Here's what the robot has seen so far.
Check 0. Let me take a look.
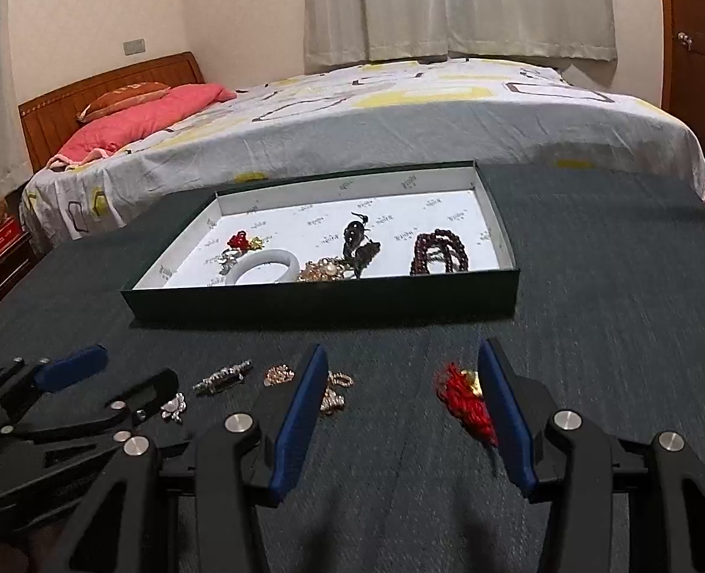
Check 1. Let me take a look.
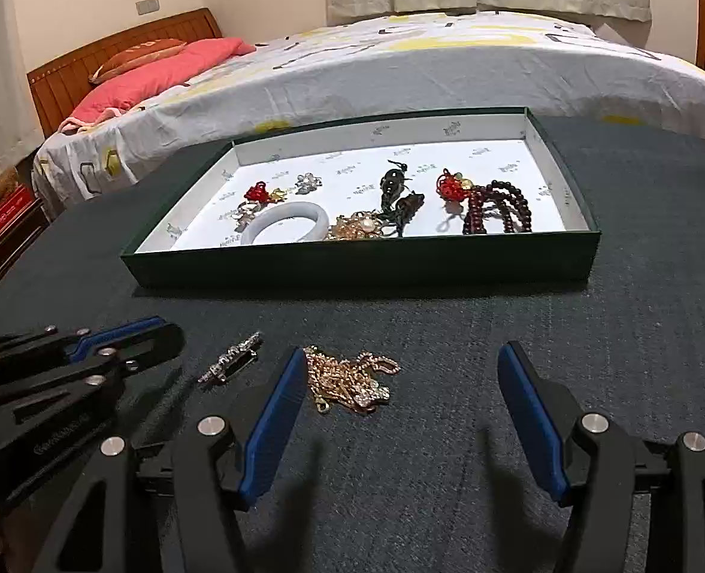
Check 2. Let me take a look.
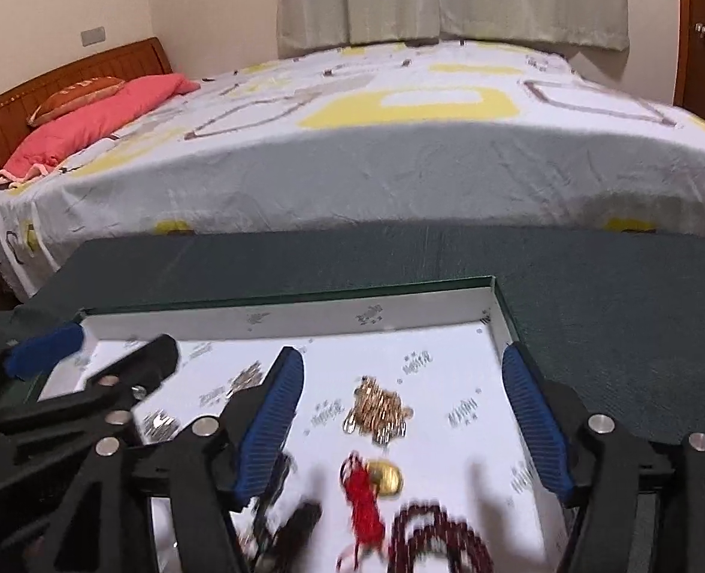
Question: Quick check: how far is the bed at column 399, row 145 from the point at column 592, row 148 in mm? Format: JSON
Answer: {"answer_mm": 196}

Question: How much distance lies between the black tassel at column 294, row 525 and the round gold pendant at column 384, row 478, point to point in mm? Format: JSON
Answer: {"answer_mm": 49}

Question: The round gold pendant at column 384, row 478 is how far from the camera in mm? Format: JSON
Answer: {"answer_mm": 153}

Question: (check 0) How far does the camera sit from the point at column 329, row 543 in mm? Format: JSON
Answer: {"answer_mm": 137}

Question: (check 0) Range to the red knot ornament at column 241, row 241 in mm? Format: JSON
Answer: {"answer_mm": 356}

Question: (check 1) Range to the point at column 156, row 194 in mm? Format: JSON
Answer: {"answer_mm": 426}

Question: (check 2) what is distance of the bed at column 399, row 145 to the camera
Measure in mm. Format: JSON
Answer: {"answer_mm": 344}

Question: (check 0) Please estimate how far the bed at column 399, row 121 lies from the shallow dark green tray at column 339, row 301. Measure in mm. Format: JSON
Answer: {"answer_mm": 412}

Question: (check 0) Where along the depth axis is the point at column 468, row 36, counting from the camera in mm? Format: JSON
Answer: {"answer_mm": 1455}

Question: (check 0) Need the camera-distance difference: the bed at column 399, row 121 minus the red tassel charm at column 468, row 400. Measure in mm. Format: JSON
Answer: {"answer_mm": 366}

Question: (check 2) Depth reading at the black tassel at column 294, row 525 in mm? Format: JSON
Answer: {"answer_mm": 143}

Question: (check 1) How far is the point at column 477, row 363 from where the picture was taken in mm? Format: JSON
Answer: {"answer_mm": 161}

